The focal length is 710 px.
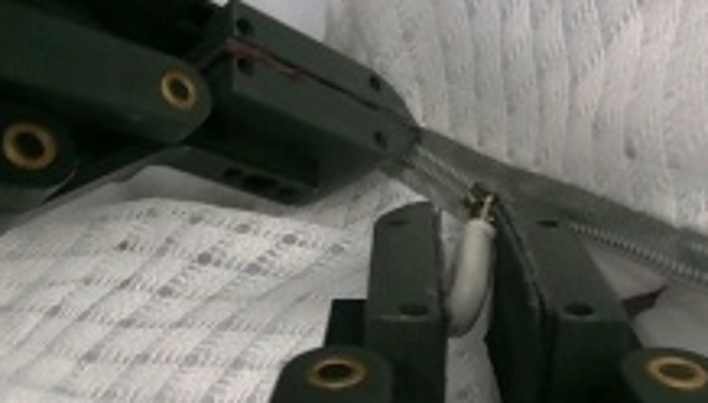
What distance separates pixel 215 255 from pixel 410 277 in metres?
0.04

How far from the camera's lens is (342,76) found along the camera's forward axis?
114mm

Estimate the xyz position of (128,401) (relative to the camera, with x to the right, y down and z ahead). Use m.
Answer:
(-0.032, 0.029, 0.102)

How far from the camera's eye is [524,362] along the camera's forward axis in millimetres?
78

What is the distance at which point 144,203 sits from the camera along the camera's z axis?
0.12 metres

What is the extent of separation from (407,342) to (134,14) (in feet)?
0.20

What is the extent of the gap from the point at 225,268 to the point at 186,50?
1.27 inches

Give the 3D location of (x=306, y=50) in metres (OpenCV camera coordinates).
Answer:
(-0.007, -0.023, 0.110)

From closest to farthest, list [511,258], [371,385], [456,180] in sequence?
[371,385] < [511,258] < [456,180]

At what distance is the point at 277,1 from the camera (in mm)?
154

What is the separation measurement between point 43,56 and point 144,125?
0.044ft

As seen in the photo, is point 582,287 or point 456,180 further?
point 456,180

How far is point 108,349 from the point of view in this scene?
10.8 cm

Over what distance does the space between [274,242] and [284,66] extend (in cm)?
2.6

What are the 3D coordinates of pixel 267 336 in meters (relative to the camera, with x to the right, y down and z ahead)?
(-0.012, 0.019, 0.100)

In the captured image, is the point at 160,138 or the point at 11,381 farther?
the point at 11,381

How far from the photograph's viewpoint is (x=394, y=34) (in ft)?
0.41

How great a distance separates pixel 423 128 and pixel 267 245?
0.107 ft

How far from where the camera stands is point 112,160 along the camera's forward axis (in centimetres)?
8.9

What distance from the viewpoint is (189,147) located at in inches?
3.82

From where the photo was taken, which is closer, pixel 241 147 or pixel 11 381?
pixel 241 147

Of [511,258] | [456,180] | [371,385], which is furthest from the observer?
[456,180]

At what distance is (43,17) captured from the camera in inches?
3.10
